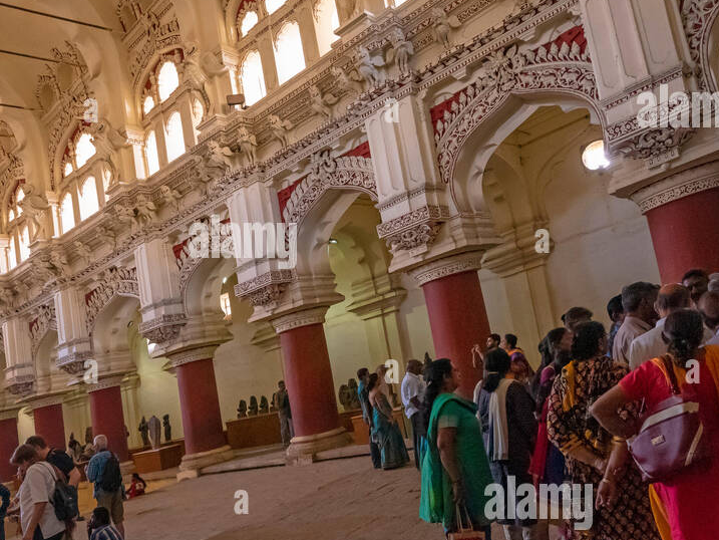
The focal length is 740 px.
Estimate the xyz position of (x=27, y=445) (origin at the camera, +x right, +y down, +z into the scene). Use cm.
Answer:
(-265, 140, 552)

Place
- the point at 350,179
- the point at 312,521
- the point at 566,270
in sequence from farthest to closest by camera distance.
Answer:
the point at 566,270, the point at 350,179, the point at 312,521

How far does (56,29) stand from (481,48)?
10.8 metres

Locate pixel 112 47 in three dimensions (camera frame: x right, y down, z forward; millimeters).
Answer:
(-5171, -4668, 14950)

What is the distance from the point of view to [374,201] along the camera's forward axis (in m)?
10.7

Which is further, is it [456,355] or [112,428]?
[112,428]

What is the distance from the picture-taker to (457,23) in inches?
378

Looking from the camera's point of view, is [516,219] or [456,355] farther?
[516,219]

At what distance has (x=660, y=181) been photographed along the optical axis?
765 centimetres

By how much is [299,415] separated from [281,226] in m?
3.05

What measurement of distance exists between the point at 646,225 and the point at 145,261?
8824 mm

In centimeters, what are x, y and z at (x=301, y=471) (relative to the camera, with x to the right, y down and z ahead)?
(-86, 291, 1058)

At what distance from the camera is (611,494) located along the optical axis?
3.15 meters

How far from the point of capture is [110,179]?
49.2ft

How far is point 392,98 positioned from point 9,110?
1170 centimetres

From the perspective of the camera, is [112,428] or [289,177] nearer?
[289,177]

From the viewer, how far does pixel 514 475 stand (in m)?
4.54

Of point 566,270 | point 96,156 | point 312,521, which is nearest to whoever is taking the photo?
point 312,521

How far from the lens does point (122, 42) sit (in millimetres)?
15153

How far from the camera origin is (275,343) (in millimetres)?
17980

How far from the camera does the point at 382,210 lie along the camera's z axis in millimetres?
10207

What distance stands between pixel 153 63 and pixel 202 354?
19.5ft

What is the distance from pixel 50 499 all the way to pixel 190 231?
8.82m
